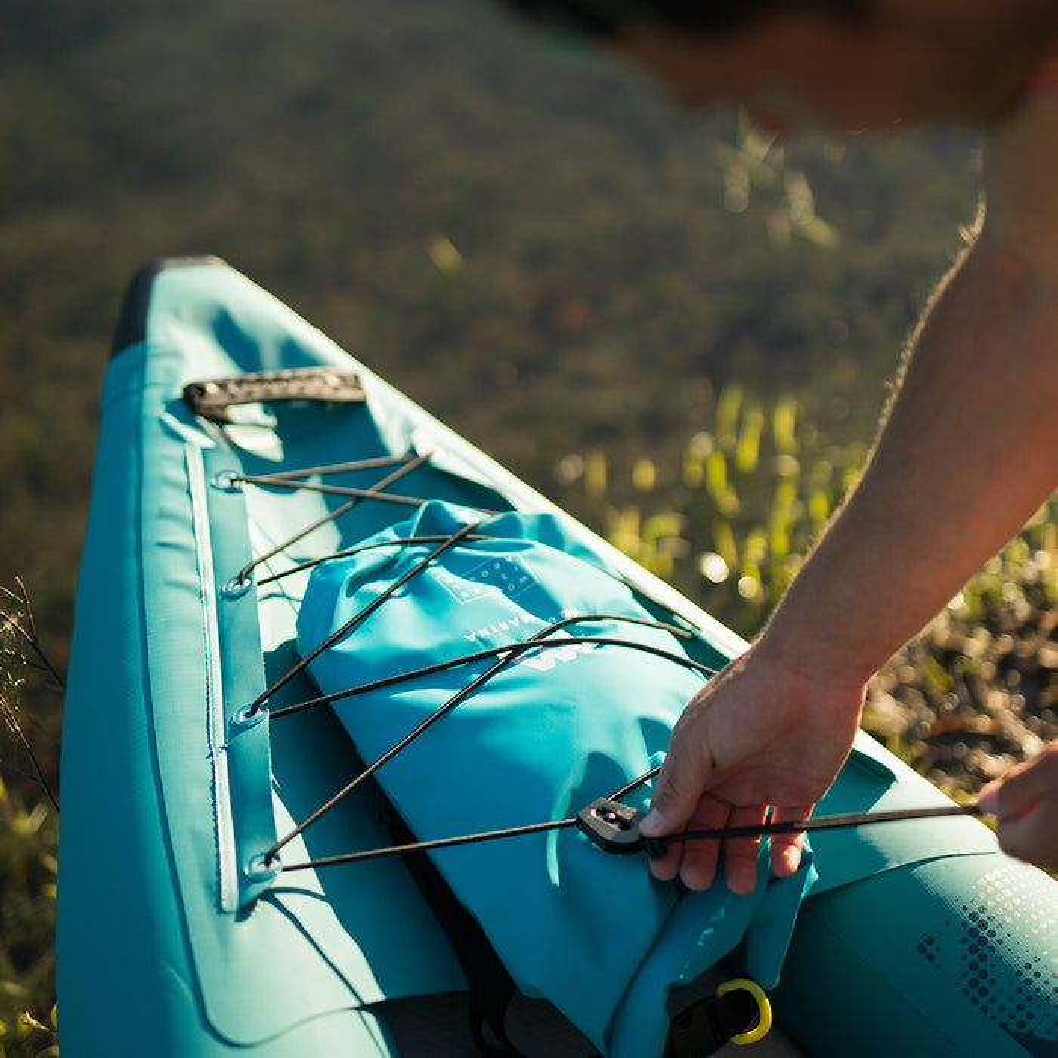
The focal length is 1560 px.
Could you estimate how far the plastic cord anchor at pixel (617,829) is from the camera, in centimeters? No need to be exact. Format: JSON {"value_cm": 102}
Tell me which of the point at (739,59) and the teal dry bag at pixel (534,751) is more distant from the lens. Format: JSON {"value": "teal dry bag at pixel (534,751)"}
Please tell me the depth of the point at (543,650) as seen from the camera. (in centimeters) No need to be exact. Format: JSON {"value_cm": 116}
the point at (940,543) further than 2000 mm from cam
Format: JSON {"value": false}
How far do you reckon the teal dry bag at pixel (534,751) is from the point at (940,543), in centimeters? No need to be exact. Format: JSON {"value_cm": 31}
